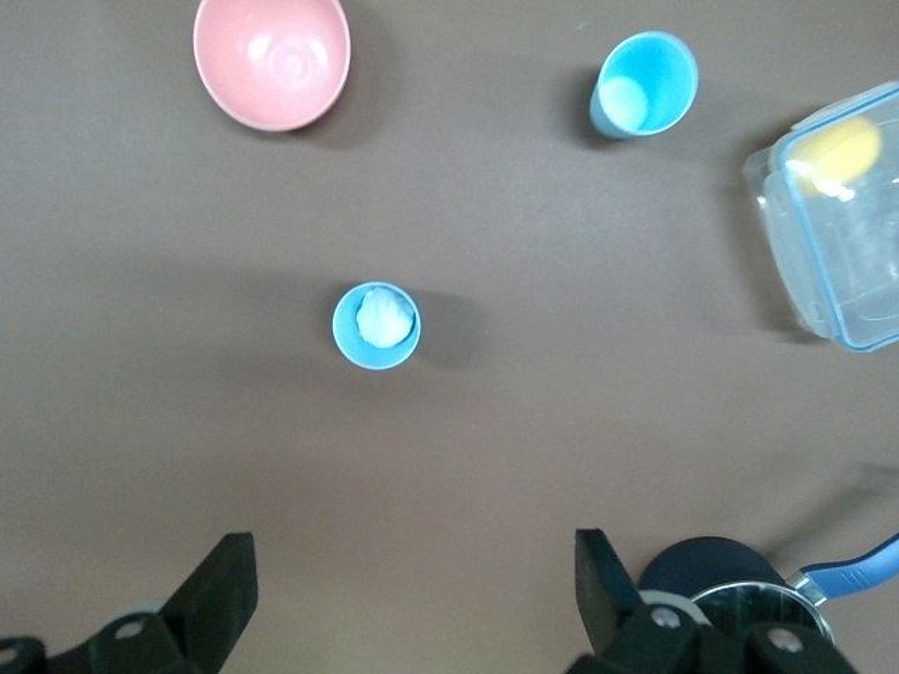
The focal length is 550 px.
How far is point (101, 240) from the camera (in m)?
0.55
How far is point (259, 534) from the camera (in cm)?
60.7
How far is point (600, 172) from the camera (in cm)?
52.1
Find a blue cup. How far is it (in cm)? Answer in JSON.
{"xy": [648, 83], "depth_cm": 48.6}
